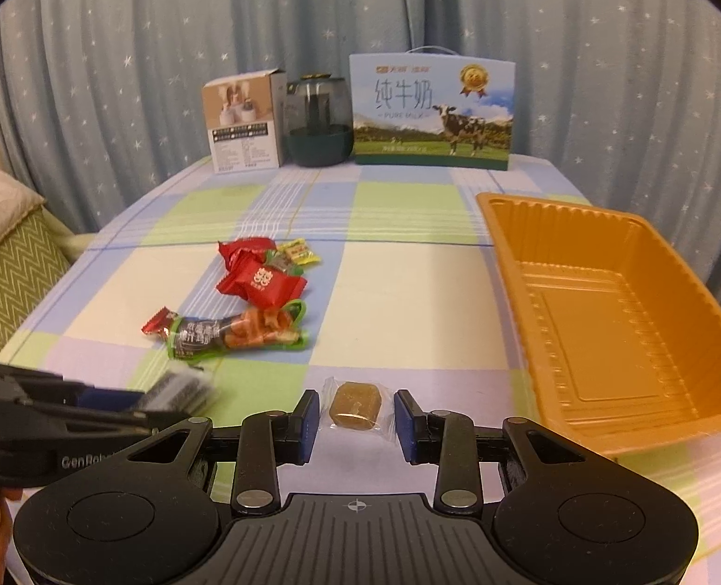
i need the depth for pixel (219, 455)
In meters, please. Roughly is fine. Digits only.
0.08
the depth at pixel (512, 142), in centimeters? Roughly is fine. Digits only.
71
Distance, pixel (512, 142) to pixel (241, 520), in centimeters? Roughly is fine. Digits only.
85
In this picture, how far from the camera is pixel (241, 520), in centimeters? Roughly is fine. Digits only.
5
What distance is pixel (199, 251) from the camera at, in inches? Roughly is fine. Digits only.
15
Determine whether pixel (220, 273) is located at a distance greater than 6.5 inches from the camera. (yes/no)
yes
